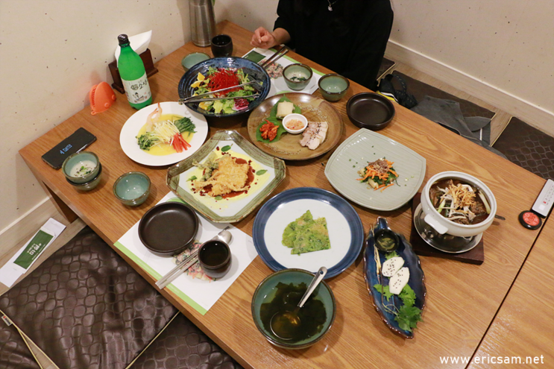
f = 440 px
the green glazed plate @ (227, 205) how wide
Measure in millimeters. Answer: 278 mm
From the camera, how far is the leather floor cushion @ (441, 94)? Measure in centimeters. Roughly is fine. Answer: 198 cm
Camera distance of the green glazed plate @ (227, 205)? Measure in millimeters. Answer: 1026 mm
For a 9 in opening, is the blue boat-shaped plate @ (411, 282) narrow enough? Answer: yes
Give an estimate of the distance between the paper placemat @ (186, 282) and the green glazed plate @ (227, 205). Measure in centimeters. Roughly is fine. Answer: 20 cm
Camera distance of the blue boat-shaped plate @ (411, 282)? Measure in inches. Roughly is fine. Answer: 36 in
